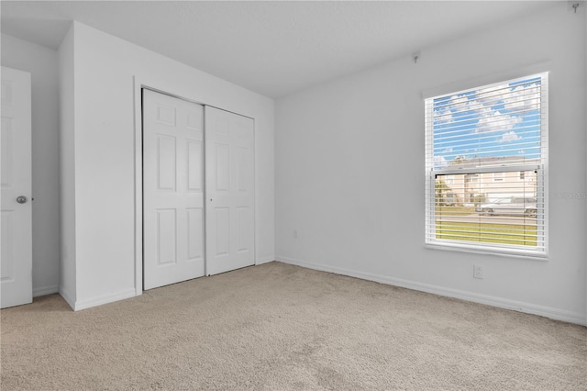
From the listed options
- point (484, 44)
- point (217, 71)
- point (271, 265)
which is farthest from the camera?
point (271, 265)

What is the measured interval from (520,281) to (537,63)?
1.81m

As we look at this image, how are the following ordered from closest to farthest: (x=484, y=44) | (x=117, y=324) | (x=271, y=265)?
(x=117, y=324) → (x=484, y=44) → (x=271, y=265)

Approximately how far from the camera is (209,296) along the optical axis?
112 inches

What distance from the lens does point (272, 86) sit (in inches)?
156

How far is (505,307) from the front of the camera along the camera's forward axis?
2.50m

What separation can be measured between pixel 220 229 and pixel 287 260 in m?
1.12

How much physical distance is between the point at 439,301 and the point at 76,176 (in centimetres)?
346

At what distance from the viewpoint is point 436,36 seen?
273 cm

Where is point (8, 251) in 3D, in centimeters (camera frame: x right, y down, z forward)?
(-253, 50, 256)

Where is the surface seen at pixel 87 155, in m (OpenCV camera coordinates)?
(-1.84, -0.36, 2.57)

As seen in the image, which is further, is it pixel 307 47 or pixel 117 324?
pixel 307 47

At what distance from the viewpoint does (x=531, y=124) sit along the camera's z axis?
2.43m

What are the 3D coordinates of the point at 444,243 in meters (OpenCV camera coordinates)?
(1.51, 0.48, 2.89)

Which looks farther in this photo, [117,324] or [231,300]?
[231,300]

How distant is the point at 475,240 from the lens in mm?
2732

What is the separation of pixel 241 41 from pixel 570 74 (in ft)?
9.14

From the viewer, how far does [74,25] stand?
2.48 m

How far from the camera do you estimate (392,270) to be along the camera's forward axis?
3217 millimetres

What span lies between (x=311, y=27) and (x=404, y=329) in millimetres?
2633

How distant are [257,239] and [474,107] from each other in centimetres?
306

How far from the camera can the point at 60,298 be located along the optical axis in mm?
2762

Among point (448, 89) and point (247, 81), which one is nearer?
point (448, 89)
